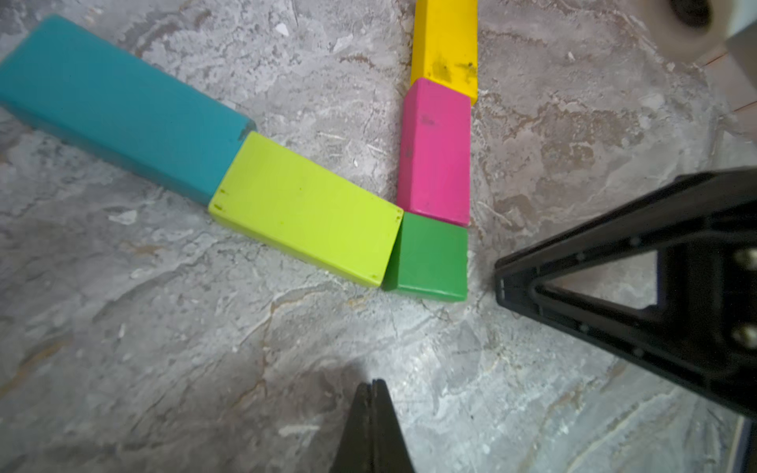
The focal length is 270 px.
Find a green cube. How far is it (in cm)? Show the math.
Pixel: (430, 258)
Endpoints: (422, 297), (440, 221)
Size in the image = √((440 - 422)² + (297 - 221)²) = 78 px
Actual size ≈ 2.9 cm
Distance = focal length · actual size / size in the image = 270 · 2.9 / 78 = 10.0 cm
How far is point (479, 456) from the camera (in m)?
0.11
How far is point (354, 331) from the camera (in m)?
0.10
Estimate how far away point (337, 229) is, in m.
0.09
